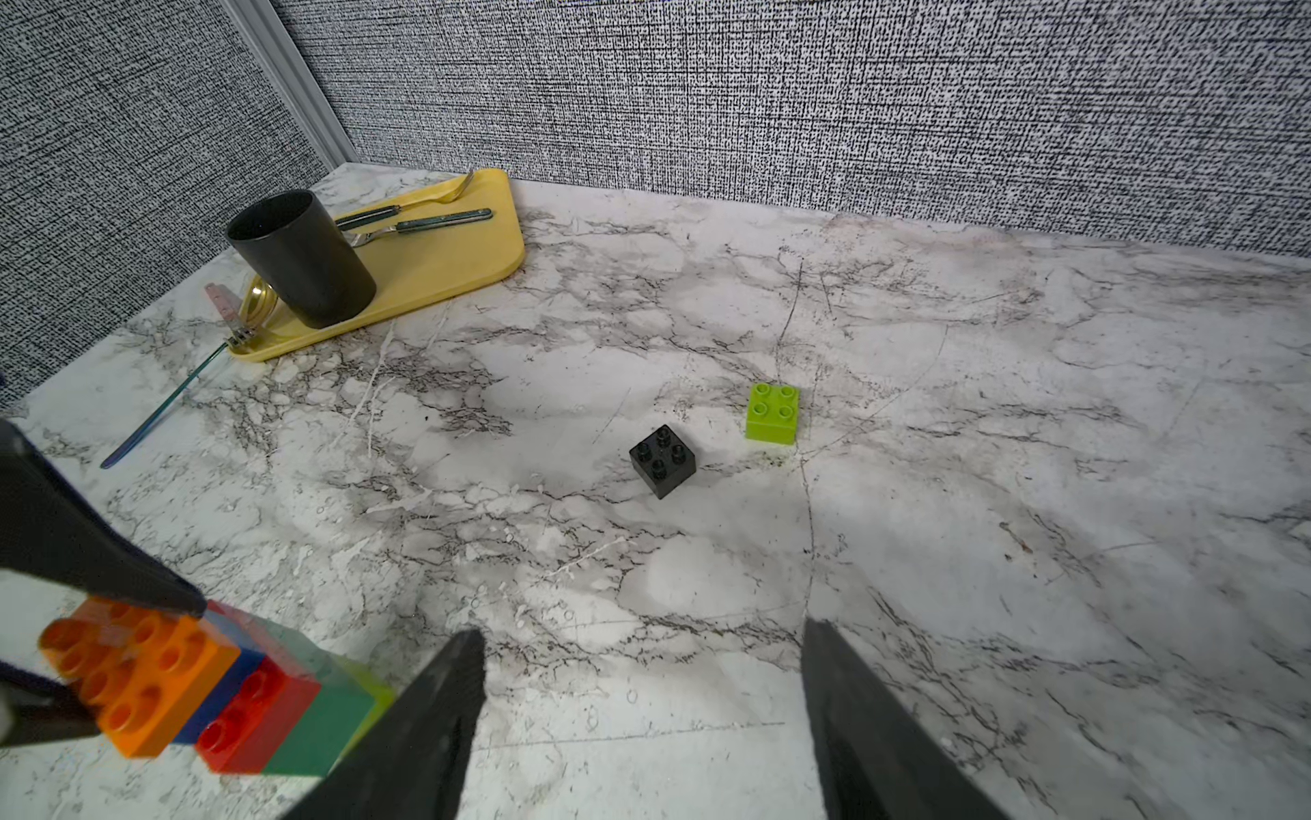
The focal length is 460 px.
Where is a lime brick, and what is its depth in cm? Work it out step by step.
Pixel: (771, 408)
Edges: (747, 411), (797, 416)
Apparent span = √((797 - 747)² + (416 - 411)²) = 50 px
True span ≈ 3.2 cm
Depth = focal length · true span / apparent span = 460 · 3.2 / 50 = 29.4 cm
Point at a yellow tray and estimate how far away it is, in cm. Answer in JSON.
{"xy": [430, 266], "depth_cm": 50.8}
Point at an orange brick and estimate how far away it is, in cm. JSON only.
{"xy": [143, 661], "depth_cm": 13.8}
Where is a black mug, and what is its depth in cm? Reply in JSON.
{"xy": [284, 234], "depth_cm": 40.2}
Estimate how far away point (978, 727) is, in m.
0.212
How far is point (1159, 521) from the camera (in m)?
0.250
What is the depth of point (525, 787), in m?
0.224
